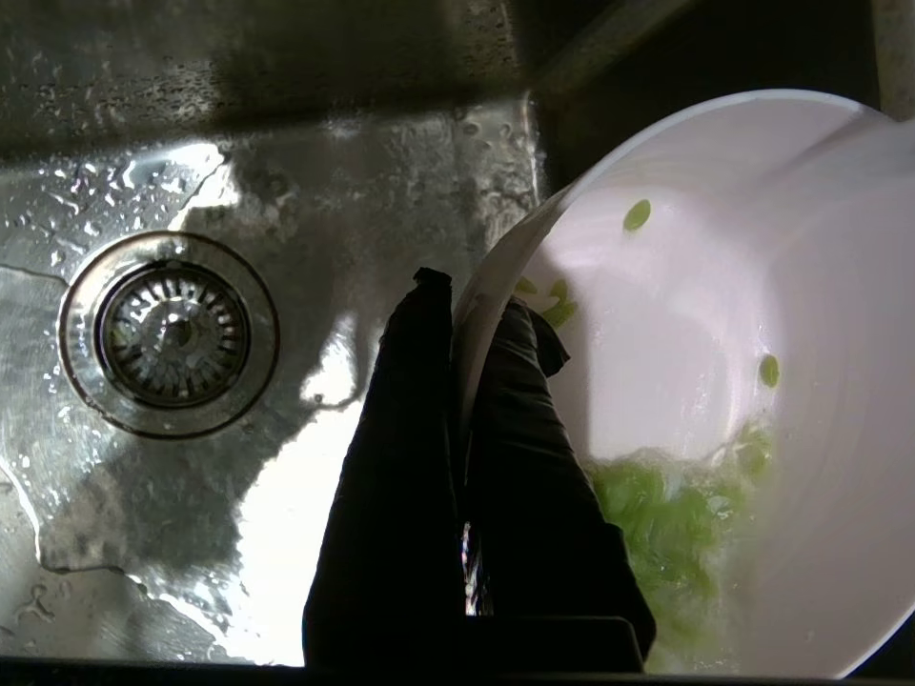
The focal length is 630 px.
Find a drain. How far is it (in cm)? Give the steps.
Pixel: (168, 317)
Opposite edges: (59, 334), (277, 334)
Apparent size = 277 - 59 = 218 px
Physical size ≈ 11.9 cm
Distance = focal length · physical size / apparent size = 630 · 11.9 / 218 = 34.4 cm
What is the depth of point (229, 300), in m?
0.359
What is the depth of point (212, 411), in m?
0.364
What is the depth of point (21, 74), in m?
0.246
